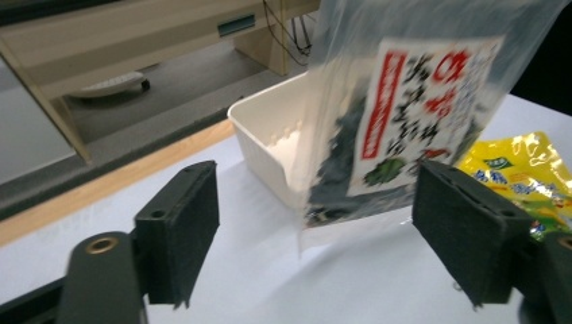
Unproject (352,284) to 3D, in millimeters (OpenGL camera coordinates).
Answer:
(69, -125, -297)

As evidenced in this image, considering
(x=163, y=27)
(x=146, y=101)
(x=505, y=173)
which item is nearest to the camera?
(x=505, y=173)

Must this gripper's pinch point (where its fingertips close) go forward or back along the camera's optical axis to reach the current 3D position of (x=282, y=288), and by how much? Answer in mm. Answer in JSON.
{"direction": "forward", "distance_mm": 185}

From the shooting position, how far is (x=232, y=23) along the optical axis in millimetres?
1429

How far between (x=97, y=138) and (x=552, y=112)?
168.6cm

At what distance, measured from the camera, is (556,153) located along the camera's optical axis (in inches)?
15.14

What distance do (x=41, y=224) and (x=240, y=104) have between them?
30.9 centimetres

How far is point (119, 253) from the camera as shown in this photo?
6.0 cm

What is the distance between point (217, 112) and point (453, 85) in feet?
4.72

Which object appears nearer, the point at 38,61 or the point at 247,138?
the point at 247,138

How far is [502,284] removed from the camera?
2.66 inches

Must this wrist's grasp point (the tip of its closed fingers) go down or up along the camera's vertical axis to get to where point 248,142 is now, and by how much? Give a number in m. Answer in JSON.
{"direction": "up", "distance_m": 0.029}

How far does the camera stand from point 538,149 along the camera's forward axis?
395 millimetres

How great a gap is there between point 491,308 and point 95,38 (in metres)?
1.40

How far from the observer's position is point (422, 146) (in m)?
0.24

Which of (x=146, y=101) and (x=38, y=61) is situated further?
(x=146, y=101)

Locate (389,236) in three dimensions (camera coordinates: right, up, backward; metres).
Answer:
(0.119, -0.086, -0.332)

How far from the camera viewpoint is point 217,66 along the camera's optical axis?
1901mm

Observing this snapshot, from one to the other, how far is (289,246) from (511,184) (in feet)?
0.96

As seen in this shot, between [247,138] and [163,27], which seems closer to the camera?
[247,138]

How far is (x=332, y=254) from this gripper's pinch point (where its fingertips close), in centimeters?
23.3

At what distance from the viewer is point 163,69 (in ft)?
6.28

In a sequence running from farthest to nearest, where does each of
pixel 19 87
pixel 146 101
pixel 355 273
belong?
pixel 146 101 > pixel 19 87 > pixel 355 273

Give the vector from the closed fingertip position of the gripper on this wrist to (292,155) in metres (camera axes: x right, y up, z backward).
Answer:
(0.000, 0.015, -0.317)

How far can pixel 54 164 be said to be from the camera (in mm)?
1249

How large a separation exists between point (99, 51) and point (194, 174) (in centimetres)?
134.8

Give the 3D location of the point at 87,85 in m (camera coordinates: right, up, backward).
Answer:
(-0.808, 0.309, -1.183)
